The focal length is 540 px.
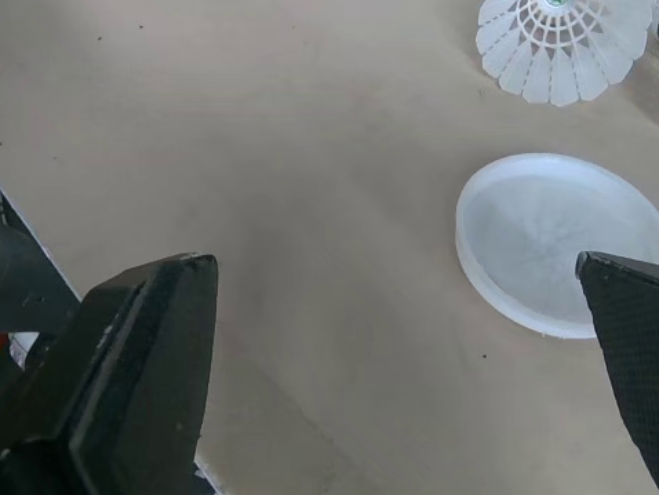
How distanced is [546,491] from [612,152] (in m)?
0.12

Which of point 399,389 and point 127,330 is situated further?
point 399,389

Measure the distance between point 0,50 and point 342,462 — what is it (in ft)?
0.67

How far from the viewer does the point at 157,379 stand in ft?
0.22

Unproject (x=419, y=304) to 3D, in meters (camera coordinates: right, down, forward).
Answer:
(0.026, 0.016, 0.154)

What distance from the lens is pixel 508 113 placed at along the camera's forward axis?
0.660 ft

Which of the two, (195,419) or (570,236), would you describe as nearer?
(195,419)

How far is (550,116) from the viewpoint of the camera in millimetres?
201

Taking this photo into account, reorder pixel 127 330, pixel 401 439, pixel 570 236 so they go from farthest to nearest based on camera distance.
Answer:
pixel 570 236 > pixel 401 439 > pixel 127 330

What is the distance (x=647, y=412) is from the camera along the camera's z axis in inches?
3.11

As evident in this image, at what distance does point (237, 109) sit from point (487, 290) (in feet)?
0.36

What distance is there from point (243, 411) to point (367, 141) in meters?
0.10

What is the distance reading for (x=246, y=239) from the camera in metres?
0.16

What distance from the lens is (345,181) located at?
17.9 cm

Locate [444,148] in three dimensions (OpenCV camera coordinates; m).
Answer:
(0.041, -0.035, 0.189)

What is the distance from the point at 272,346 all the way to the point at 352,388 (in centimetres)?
2.4

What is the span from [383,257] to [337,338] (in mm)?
30

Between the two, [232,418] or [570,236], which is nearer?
[232,418]

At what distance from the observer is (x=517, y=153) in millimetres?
190

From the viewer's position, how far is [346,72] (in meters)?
0.21

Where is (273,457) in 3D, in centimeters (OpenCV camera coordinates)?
(-1.3, 4.9, 13.0)

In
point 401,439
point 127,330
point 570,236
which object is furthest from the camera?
point 570,236

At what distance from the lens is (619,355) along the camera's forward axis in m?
0.09
